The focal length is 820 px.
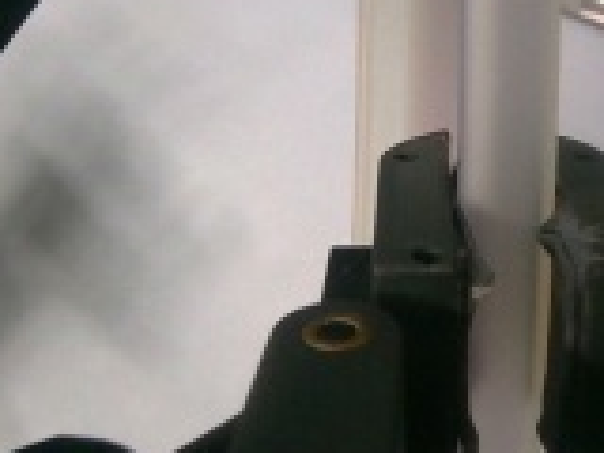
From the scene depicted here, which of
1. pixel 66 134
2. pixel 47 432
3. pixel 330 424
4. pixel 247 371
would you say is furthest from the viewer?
pixel 66 134

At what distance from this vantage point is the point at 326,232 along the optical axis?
0.336m

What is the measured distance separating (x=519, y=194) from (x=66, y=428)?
0.339 metres

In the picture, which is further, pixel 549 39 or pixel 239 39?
pixel 239 39

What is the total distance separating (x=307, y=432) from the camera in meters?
0.062

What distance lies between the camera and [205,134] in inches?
15.55

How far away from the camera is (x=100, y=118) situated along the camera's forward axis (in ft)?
1.458

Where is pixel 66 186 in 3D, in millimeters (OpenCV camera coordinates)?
(-120, -21, 441)

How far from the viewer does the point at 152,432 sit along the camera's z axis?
1.170ft

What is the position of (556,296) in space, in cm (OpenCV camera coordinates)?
(2.6, 0.7, 8.2)

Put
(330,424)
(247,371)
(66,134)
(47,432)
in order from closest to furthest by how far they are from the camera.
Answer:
(330,424)
(247,371)
(47,432)
(66,134)

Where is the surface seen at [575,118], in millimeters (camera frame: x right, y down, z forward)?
(100, -39, 287)

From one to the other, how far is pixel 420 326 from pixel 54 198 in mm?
390

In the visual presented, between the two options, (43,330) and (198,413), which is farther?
(43,330)

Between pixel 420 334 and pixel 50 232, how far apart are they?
0.384 meters

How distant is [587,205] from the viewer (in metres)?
0.087

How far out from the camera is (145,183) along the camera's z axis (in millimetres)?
408

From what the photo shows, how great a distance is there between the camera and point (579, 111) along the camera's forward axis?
0.941 feet

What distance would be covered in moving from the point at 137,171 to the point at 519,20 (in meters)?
0.349

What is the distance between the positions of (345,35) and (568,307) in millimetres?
302

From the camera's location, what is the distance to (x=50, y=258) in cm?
43.0

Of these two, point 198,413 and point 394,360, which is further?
point 198,413
